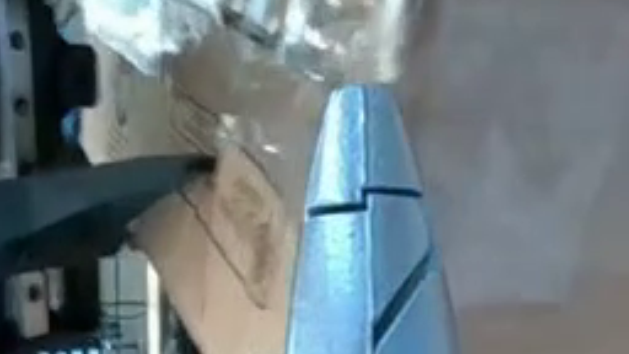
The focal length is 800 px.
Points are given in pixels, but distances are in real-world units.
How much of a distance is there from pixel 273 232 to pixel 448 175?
0.174ft

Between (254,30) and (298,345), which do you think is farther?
(254,30)

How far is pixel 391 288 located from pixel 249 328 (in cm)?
12.0

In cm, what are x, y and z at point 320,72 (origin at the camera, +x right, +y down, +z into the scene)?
(0.1, -2.0, 15.8)

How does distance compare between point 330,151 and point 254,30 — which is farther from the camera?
point 254,30

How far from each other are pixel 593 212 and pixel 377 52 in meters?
0.054

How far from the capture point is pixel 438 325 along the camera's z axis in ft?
0.249

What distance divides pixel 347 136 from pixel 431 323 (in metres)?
0.023

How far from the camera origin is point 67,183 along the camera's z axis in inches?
9.12

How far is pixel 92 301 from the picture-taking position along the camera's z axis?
0.285 m

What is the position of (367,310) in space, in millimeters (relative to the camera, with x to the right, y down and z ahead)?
(5, 13, 75)

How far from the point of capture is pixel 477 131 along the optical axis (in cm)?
13.9

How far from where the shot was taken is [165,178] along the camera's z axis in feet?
0.737

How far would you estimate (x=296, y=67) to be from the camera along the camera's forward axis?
16.8 cm

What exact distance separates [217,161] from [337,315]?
13.7 cm

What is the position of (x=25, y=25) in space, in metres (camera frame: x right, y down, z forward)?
(-0.094, -0.049, 0.262)

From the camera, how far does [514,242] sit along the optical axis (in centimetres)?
14.9

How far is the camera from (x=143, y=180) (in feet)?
0.740

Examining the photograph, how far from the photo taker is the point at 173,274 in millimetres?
237

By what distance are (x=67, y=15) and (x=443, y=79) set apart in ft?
0.647
